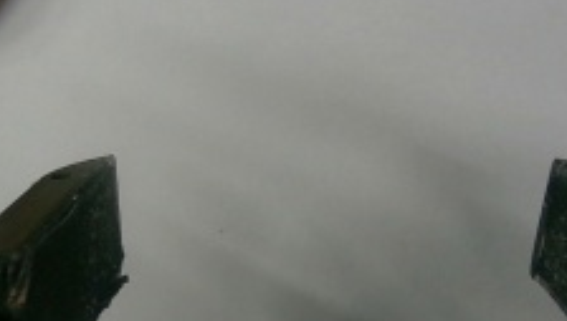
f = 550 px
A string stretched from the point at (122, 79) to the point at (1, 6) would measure 62 millimetres.
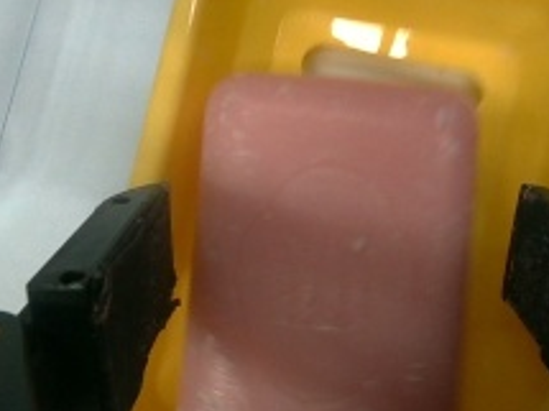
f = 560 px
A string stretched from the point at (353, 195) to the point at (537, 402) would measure 53 millimetres.
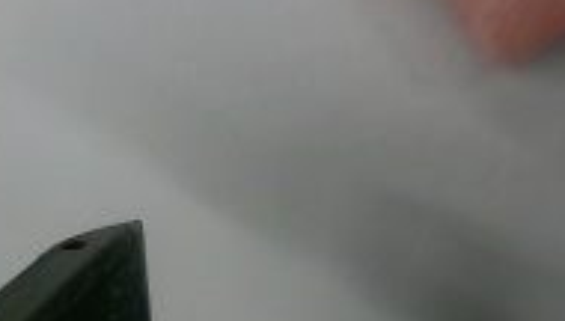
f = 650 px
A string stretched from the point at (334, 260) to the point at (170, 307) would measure 42 millimetres.
